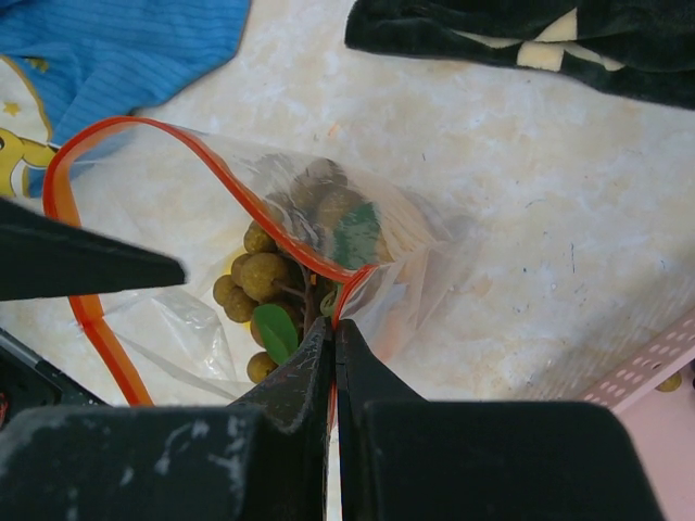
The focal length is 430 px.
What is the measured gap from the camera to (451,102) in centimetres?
38.3

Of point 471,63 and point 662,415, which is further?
point 471,63

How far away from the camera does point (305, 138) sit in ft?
1.357

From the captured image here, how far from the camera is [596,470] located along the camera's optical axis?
31 millimetres

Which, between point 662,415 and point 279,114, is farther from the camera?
point 279,114

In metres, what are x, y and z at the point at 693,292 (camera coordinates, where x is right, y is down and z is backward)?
(0.269, 0.022, -0.327)

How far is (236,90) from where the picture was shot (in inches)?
17.16

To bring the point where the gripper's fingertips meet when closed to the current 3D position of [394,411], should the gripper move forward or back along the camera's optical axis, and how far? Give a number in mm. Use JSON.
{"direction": "back", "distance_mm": 115}

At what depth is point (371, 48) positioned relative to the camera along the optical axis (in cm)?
39.7

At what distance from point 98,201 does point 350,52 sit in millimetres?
313

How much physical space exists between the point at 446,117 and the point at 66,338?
17.95 inches

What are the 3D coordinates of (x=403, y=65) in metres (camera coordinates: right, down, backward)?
(0.052, -0.186, -0.397)

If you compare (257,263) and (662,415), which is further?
(662,415)

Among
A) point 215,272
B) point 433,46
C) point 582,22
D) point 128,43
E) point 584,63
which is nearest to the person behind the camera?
point 582,22

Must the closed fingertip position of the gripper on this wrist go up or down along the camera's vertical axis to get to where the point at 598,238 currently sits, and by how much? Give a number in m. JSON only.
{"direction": "up", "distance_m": 0.041}

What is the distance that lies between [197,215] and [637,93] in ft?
1.345

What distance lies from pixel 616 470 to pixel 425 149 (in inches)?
14.85

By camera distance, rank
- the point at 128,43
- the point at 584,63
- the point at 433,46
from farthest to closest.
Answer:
the point at 128,43 > the point at 433,46 > the point at 584,63

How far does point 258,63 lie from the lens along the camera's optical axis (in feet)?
1.418

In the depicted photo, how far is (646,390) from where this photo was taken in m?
0.257

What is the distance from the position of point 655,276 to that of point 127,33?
56.5 centimetres

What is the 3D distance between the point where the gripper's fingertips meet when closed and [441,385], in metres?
0.247

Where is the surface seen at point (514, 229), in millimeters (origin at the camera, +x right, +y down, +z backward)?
(142, -29, -362)

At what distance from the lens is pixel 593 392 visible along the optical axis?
319 millimetres

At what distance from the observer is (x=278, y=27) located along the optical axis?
0.431 meters

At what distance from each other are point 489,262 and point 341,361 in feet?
0.958

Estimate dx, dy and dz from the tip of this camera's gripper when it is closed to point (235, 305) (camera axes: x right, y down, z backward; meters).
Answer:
(-0.057, 0.002, -0.083)
